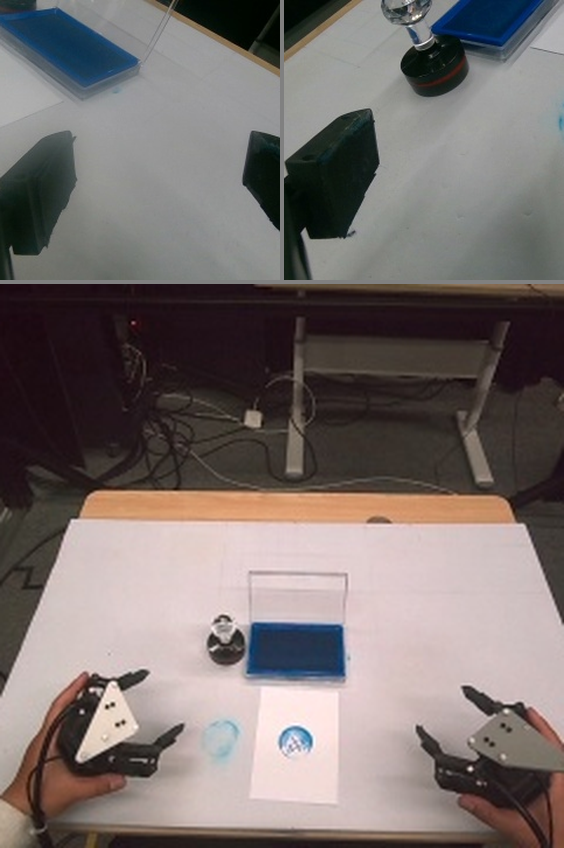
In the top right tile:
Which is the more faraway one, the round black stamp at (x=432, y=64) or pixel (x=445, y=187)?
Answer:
The round black stamp at (x=432, y=64)
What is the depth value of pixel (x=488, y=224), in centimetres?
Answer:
12.8cm
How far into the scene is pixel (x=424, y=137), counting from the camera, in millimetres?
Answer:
183mm
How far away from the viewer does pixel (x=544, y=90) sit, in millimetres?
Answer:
162mm
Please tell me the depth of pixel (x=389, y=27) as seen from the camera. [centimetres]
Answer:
31.7cm
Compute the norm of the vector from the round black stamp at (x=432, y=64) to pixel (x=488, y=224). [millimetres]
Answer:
122mm
